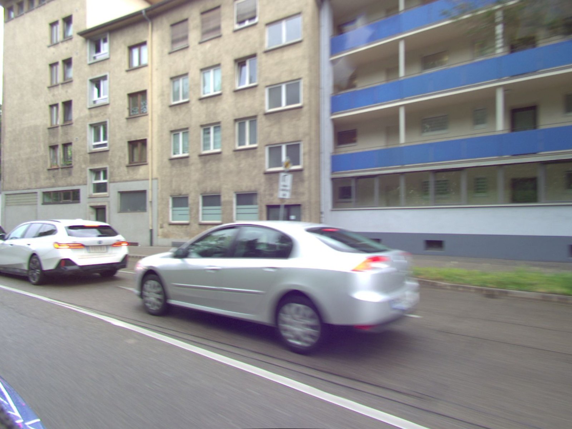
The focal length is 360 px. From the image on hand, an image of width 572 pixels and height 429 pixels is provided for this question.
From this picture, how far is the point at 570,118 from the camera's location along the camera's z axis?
12.1 meters

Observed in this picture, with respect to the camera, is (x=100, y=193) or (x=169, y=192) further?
(x=100, y=193)

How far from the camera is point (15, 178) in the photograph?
26.3m

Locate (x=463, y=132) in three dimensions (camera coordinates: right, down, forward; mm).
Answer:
(7045, -3161, 14113)

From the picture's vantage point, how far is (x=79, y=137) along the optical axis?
76.0 ft

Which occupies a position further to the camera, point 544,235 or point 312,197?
point 312,197

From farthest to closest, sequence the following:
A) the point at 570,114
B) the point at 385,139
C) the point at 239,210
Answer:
the point at 239,210 > the point at 385,139 > the point at 570,114

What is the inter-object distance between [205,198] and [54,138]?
13905 millimetres

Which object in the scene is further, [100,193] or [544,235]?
[100,193]

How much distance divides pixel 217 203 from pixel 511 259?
12.7 meters

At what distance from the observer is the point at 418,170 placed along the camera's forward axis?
45.2 feet

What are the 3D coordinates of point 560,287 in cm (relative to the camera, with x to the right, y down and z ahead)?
(546, 141, 710)

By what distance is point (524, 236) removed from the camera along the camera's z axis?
1178 centimetres

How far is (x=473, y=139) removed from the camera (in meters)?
12.7

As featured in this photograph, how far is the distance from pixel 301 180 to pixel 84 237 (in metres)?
9.08

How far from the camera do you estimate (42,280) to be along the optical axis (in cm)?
807

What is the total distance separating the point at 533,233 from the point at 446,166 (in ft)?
11.7

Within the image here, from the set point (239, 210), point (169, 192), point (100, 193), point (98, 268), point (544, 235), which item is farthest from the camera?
point (100, 193)

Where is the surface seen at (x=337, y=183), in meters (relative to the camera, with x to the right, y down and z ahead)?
(2.54, -1.45, 17.47)

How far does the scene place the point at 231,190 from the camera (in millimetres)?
17258

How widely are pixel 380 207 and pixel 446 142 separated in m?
3.48

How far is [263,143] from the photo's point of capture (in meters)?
16.4

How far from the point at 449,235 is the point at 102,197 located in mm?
19537
